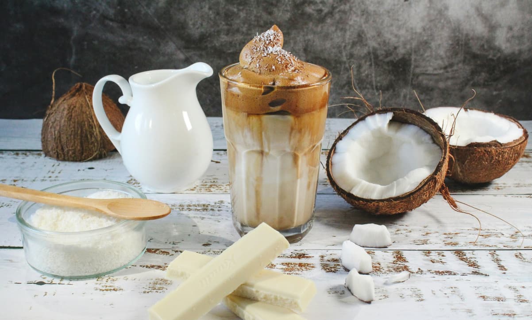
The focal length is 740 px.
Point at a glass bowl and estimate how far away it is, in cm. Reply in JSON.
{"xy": [82, 243], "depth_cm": 52.4}
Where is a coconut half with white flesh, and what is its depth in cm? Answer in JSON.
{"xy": [389, 161], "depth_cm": 64.3}
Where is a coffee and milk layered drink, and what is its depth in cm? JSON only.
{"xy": [274, 135], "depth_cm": 53.7}
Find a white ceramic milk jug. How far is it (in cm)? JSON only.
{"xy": [160, 127], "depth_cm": 63.5}
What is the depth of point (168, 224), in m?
0.61
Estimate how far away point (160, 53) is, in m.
0.82
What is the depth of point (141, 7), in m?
0.80
